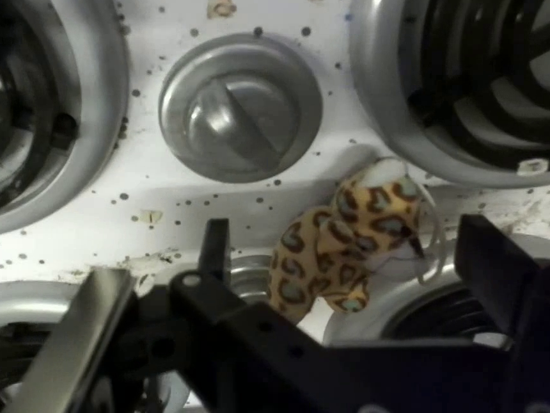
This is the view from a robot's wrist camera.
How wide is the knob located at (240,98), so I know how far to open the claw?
About 51 millimeters
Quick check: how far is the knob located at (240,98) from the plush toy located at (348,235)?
About 55 millimeters
